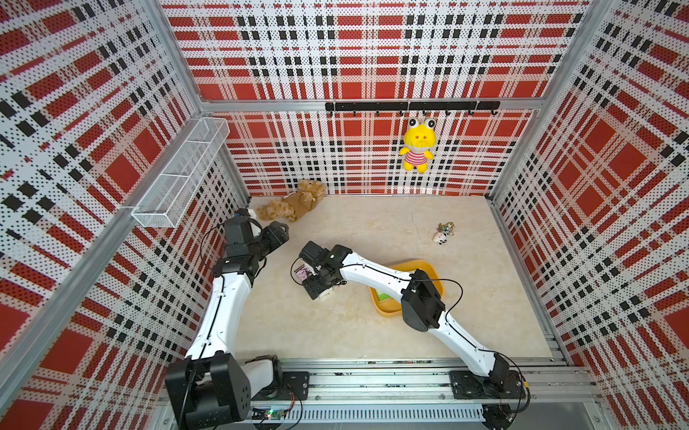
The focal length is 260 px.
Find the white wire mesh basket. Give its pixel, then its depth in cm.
(161, 206), 69.3 cm
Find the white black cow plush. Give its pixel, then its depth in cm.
(441, 238), 106.3 cm
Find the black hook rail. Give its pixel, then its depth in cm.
(353, 106), 89.6 cm
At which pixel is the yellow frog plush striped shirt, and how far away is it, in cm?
(419, 137), 92.6 cm
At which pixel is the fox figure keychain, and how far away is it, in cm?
(449, 227), 110.2 cm
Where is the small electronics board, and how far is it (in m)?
(271, 413), 0.703 m
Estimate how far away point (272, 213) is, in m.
1.00
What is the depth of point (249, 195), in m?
1.28
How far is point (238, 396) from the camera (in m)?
0.41
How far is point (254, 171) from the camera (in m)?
1.17
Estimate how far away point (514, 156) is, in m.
1.08
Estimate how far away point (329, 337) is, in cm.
84.3
